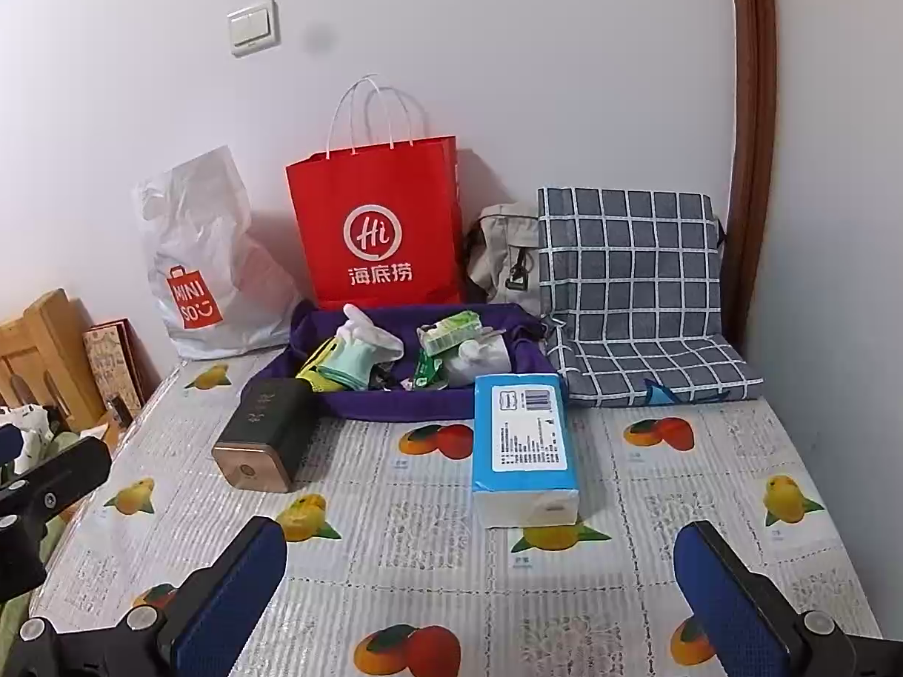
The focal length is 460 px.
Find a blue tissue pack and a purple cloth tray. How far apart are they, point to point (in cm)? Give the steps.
Blue tissue pack: pixel (523, 463), depth: about 38.8 cm
Purple cloth tray: pixel (313, 326), depth: about 67.5 cm
Gap across the image: about 33.9 cm
Depth gap = 67.5 - 38.8 = 28.7 cm
Distance = sqrt(gap across the image^2 + depth gap^2) = sqrt(33.9^2 + 28.7^2) = 44.4 cm
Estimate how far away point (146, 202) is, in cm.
47.7
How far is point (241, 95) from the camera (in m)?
0.567
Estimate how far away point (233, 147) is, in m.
0.620
